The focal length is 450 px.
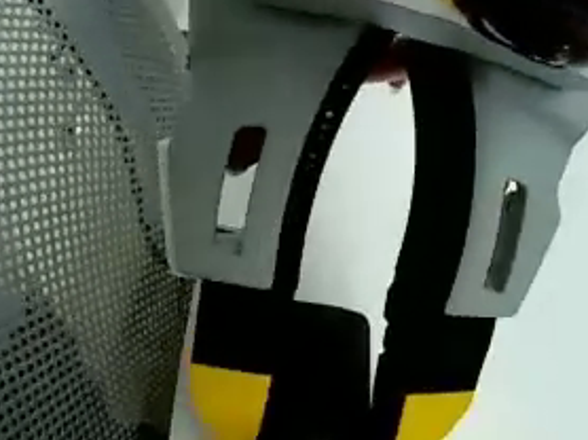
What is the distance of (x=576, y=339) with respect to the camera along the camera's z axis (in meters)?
0.176

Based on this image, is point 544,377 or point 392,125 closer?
point 544,377

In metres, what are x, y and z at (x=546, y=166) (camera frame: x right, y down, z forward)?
(0.057, -0.013, 0.089)

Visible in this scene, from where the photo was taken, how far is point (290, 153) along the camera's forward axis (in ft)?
0.282

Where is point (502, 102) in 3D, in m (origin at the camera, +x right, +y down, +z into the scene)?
(0.044, -0.026, 0.085)

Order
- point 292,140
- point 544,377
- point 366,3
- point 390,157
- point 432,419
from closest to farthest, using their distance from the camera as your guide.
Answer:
point 366,3 → point 292,140 → point 432,419 → point 544,377 → point 390,157

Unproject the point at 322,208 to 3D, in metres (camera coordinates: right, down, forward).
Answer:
(0.013, -0.005, 0.196)

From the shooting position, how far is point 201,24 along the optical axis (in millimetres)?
76

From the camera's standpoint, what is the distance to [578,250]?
0.211 metres

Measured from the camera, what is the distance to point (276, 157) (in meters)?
0.087

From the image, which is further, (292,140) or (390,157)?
(390,157)

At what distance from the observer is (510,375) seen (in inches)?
6.32

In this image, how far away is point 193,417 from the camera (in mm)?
134

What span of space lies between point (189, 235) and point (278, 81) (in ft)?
0.121

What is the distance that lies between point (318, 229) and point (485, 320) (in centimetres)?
9.6

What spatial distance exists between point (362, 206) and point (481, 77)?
119 mm

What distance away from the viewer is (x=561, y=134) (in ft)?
0.283

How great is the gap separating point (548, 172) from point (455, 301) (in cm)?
3.8

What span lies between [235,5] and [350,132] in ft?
0.525

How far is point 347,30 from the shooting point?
77mm

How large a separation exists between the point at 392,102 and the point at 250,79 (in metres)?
0.189

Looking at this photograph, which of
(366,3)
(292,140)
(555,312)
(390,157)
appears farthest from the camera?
(390,157)

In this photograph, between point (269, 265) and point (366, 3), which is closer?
point (366, 3)
